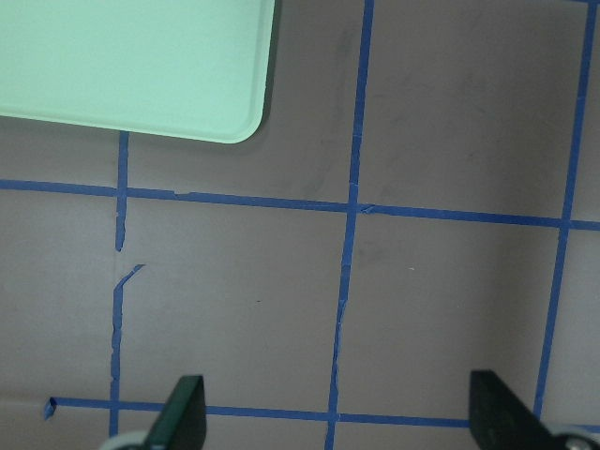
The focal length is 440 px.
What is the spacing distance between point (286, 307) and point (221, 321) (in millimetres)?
72

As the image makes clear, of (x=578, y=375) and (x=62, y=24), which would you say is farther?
(x=578, y=375)

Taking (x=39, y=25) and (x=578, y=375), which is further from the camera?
(x=578, y=375)

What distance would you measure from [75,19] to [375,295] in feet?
1.384

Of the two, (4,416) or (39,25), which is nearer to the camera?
(39,25)

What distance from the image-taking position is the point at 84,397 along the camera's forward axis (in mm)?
479

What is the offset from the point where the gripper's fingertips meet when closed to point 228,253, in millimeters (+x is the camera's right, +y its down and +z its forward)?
(-91, -29, 308)

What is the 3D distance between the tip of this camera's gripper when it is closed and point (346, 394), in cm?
35.6

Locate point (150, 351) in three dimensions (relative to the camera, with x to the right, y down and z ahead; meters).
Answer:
(-0.165, 0.136, 0.477)

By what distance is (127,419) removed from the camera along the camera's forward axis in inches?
19.03

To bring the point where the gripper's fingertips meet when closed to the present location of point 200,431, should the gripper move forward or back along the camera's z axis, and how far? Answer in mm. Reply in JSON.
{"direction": "back", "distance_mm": 20}

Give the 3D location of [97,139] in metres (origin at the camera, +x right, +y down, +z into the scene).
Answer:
(-0.212, -0.091, 0.452)

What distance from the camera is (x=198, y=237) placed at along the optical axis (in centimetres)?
46.6

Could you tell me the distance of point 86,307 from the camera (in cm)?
46.9

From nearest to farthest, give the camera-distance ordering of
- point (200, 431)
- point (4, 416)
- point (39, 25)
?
point (200, 431)
point (39, 25)
point (4, 416)

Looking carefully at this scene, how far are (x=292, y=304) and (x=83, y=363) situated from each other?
0.238m

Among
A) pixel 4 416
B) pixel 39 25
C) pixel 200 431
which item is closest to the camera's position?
pixel 200 431

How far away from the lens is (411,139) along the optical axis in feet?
1.515

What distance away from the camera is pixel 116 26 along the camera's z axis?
43.7 cm

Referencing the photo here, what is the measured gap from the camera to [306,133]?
458 mm

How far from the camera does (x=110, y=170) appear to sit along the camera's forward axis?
1.494ft

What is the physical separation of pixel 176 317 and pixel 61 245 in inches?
5.66

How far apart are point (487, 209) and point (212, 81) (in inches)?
12.72

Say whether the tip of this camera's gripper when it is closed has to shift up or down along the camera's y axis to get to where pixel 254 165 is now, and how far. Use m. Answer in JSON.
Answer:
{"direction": "up", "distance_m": 0.122}

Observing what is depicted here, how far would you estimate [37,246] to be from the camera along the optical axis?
0.461 metres

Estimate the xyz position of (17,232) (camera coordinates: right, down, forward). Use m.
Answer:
(-0.300, 0.006, 0.458)
